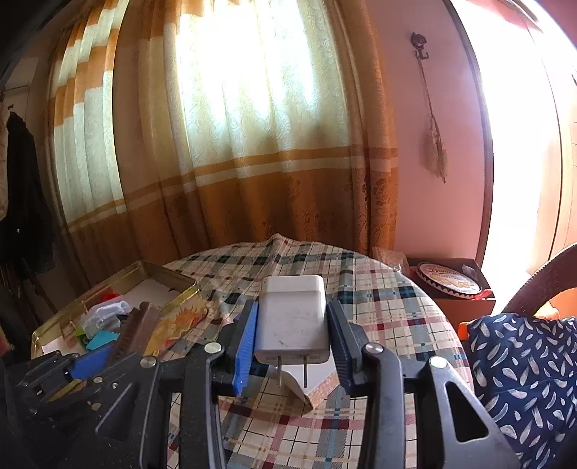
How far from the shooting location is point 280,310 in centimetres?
11.0

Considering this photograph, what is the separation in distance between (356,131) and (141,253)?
0.84m

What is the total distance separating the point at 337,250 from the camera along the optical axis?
0.39 metres

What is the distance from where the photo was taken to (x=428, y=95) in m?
0.53

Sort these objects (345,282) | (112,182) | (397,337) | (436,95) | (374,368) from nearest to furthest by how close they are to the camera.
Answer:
(374,368), (397,337), (345,282), (436,95), (112,182)

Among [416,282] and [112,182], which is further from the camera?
[112,182]

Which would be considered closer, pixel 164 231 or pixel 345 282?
pixel 345 282

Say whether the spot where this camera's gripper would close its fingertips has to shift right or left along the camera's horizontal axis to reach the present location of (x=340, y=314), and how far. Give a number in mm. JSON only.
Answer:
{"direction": "right", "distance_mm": 23}

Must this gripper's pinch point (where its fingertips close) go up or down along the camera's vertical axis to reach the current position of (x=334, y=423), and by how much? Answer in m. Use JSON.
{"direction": "down", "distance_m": 0.099}

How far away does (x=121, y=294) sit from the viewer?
319mm

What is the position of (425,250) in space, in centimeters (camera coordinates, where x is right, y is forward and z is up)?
(53.5, 76.9, -0.9)

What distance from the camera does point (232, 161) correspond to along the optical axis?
0.66 metres

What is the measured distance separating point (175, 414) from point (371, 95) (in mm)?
721

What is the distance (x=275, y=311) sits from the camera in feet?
0.36

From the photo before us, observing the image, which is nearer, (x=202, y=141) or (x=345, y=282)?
(x=345, y=282)

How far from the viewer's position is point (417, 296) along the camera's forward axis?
23.7 cm

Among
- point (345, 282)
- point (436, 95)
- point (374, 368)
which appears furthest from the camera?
point (436, 95)

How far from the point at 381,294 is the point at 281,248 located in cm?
21.0

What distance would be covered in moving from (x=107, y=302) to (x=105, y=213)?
0.92m

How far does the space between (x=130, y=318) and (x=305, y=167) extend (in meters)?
0.60

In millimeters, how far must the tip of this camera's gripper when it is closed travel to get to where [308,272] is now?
214

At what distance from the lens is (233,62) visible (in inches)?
19.88

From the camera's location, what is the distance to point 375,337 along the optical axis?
0.661 ft

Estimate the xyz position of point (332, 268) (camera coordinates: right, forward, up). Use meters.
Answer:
(0.063, 0.336, -0.031)

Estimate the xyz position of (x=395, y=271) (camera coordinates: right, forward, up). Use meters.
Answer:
(0.152, 0.296, -0.034)

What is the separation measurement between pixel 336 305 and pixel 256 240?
0.63 meters

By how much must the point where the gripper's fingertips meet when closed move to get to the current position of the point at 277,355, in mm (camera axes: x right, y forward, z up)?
(-7, -32, -14)
